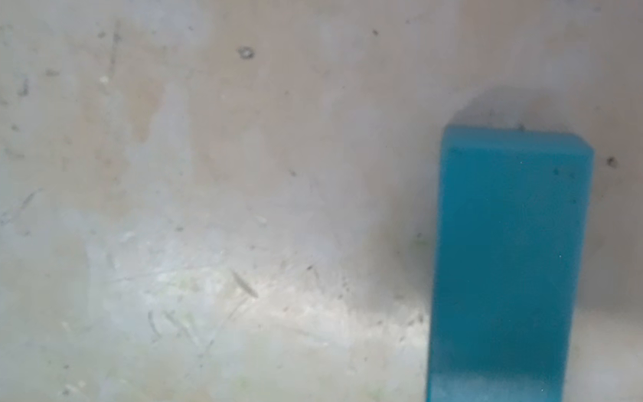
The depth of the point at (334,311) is 13 centimeters.
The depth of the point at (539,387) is 9 centimeters.
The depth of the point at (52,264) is 14 centimeters.
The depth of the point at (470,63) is 10 centimeters.
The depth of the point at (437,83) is 10 centimeters.
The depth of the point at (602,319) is 11 centimeters.
